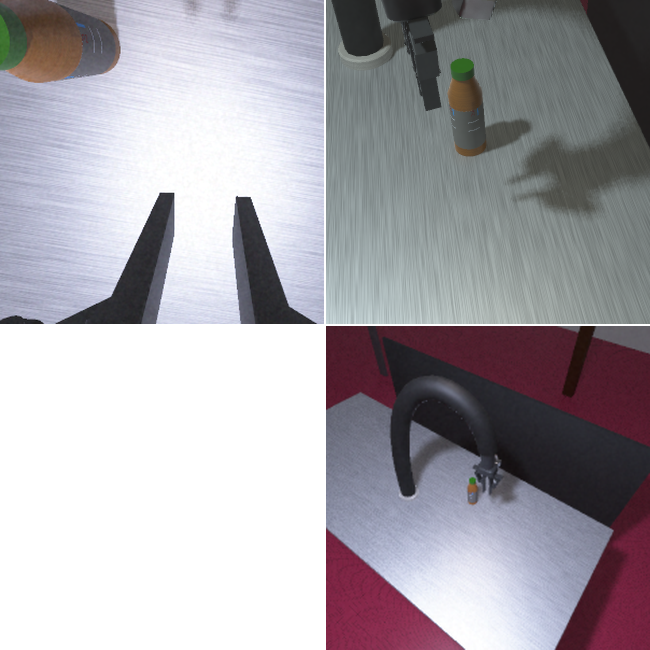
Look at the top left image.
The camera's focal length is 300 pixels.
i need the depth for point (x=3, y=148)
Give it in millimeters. 316 mm from the camera.
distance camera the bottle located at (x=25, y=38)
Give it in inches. 5.8 in, roughly.
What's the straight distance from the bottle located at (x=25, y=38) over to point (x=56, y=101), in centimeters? 15.0 cm or so.
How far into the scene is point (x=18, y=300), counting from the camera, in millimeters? 380 mm, roughly.
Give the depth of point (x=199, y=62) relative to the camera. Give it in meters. Depth: 0.263 m.
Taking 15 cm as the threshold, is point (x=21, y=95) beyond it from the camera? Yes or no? yes
